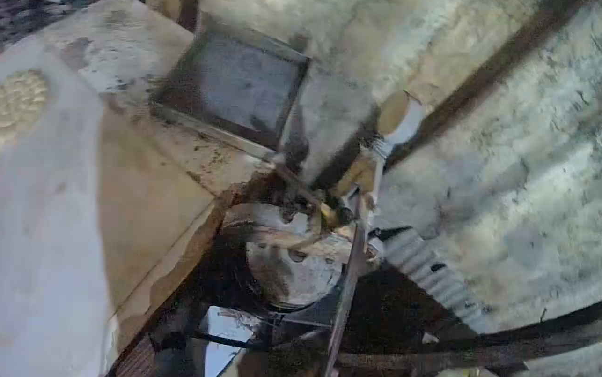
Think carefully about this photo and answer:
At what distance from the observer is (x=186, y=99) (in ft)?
2.653

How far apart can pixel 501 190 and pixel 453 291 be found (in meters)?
0.666

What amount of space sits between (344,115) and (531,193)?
36.05 inches

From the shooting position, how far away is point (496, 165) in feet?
3.169

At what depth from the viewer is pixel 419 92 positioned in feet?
3.082

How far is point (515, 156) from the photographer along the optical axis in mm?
890

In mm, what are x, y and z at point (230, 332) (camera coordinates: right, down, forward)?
(-364, 768, 1367)

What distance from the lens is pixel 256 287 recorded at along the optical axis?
74.7cm

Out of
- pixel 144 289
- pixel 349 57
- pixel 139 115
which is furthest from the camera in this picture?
pixel 349 57

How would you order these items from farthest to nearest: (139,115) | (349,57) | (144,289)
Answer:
1. (349,57)
2. (139,115)
3. (144,289)

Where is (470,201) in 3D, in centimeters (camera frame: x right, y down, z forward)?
(75.6, 6.1, 112.8)

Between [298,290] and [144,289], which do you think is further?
[298,290]

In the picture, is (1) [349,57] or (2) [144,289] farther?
(1) [349,57]

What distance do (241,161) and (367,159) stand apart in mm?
363

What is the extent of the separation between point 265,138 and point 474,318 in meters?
1.555

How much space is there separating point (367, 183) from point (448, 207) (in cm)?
85.7

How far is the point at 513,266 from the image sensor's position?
3.656ft

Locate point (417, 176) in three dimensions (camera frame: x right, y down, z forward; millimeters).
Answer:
(519, -50, 1213)

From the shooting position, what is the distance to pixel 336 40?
104.6cm

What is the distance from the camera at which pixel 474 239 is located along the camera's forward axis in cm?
120.9

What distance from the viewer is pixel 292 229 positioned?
0.643 metres

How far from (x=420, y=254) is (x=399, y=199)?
0.334 m
